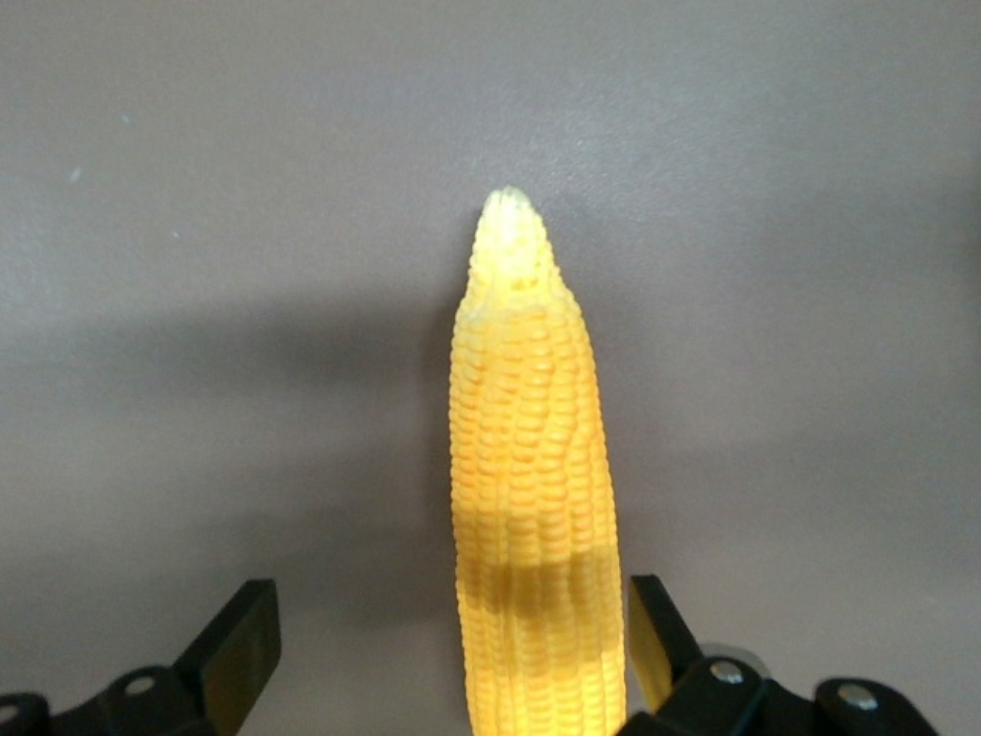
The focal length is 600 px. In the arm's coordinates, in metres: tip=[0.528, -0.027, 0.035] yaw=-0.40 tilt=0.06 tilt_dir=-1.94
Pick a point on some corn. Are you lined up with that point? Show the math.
Corn: pixel (540, 601)
Going straight down, the gripper lands at: (456, 569)
Offset right in the picture ≈ 0.023 m
Offset up in the picture ≈ -0.004 m
Picture right, in the arm's axes = (cos(yaw), sin(yaw)) = (cos(-0.40), sin(-0.40)) = (0.921, -0.389)
Picture up, in the arm's axes = (-sin(yaw), cos(yaw)) = (0.389, 0.921)
Move = offset right × picture right + offset up × picture up = 0.023 × (0.921, -0.389) + (-0.004) × (0.389, 0.921) = (0.020, -0.013) m
Target = tip + move = (0.528, -0.027) + (0.020, -0.013) = (0.548, -0.040) m
Distance to move = √(0.020² + (-0.013)²) = 0.024 m
Lined up (within 0.02 m)? 0.024 ≥ 0.02, so no
